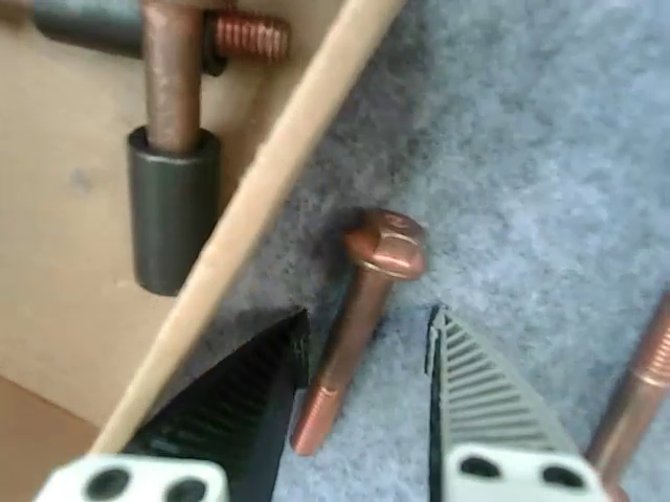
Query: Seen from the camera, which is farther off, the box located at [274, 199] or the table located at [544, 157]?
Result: The table.
